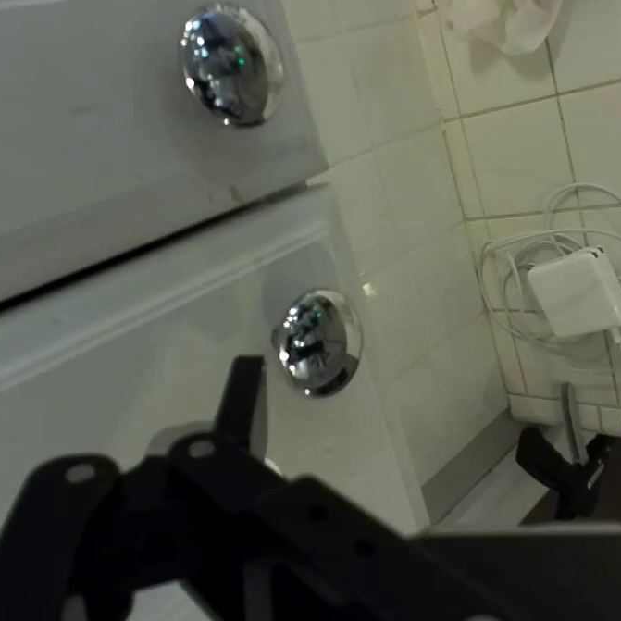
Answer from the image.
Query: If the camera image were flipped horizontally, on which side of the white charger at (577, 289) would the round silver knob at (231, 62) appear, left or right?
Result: right
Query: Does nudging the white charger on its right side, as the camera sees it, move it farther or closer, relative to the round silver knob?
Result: closer
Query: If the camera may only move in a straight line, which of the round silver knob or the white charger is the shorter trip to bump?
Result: the round silver knob
